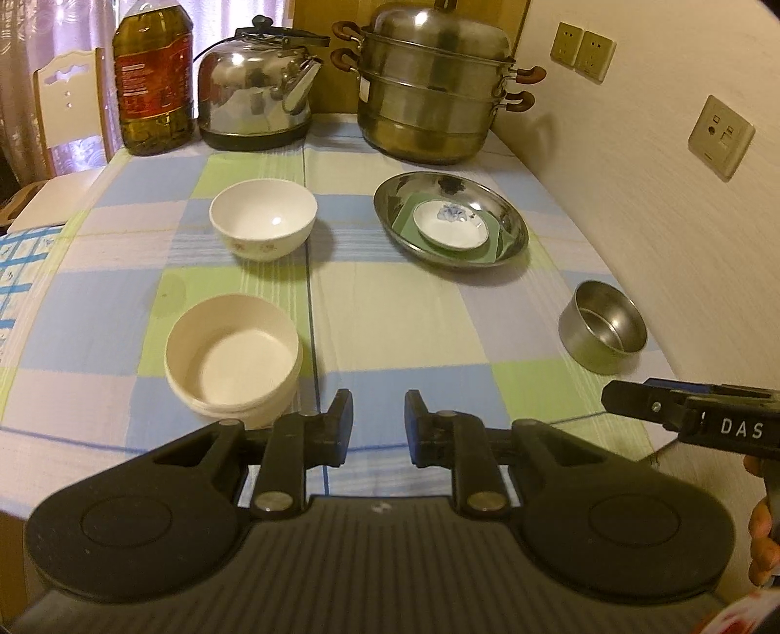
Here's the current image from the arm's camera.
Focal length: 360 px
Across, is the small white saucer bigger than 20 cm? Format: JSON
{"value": false}
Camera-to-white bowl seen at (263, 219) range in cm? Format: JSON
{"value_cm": 42.9}
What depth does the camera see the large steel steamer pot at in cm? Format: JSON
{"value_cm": 48.7}
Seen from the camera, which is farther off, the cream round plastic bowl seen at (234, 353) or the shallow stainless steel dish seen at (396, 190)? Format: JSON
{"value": "shallow stainless steel dish"}
